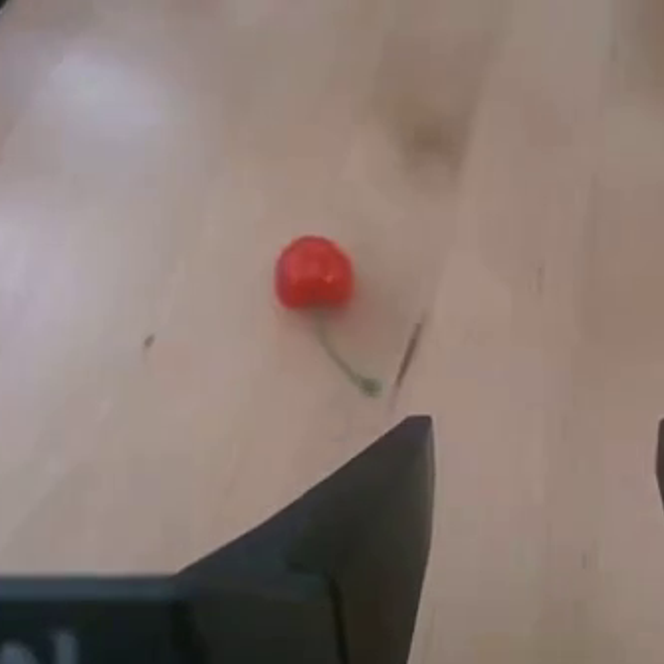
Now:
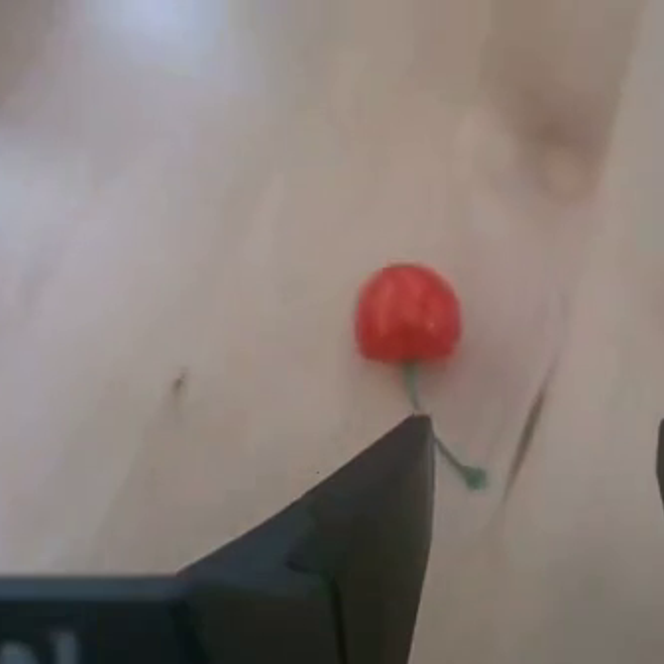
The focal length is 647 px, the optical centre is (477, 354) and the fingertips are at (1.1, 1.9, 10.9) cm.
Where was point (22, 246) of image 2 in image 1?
[17, 259]
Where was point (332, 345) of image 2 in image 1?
[257, 302]
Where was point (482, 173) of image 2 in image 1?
[371, 173]
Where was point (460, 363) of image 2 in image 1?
[357, 309]
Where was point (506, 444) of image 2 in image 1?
[392, 365]
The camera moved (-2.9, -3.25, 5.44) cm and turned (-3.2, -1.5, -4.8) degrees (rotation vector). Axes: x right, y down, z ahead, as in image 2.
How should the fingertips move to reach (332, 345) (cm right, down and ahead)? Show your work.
Match in image 1: (257, 302)
Lens distortion: small
With the camera's turn undone = (257, 302) rotated by (3.2, 1.5, 4.8) degrees = (281, 249)
Shift in y = 249 − 345 = -96 px
Pixels from centre = 249 − 354 = -105 px
Depth = (focal length × move down − pixels from centre × move ahead) / shift = (647 × (-3.25) − (-105) × 5.44) / (-96) = (-2102.75 − (-571.2)) / (-96) = -1531.55 / (-96) = 16.0 cm
Right of the camera = (x − centre x) × depth / focal length = (332 − 477) × 16.0 / 647 = -3.6 cm
Down from the camera = (y − centre y) × depth / focal length = (345 − 354) × 16.0 / 647 = -0.2 cm
Offset = (right, down, depth) − fingertips = (-3.6, -0.2, 16.0) − (1.1, 1.9, 10.9) = (-4.7, -2.1, 5.1) cm
Would the fingertips close on that exact spot? no
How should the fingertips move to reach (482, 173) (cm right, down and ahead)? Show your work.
Match in image 1: (371, 173)
Lens distortion: small
With the camera's turn undone = (371, 173) rotated by (3.2, 1.5, 4.8) degrees = (404, 126)
Shift in x = 404 − 482 = -78 px
Pixels from centre = 404 − 477 = -73 px
Depth = (focal length × move right − pixels from centre × move ahead) / shift = (647 × (-2.9) − (-73) × 5.44) / (-78) = (-1876.3 − (-397.12)) / (-78) = -1479.18 / (-78) = 19.0 cm
Right of the camera = (x − centre x) × depth / focal length = (482 − 477) × 19.0 / 647 = 0.1 cm
Down from the camera = (y − centre y) × depth / focal length = (173 − 354) × 19.0 / 647 = -5.3 cm
Offset = (right, down, depth) − fingertips = (0.1, -5.3, 19.0) − (1.1, 1.9, 10.9) = (-1.0, -7.2, 8.1) cm
Would the fingertips close on that exact spot? no
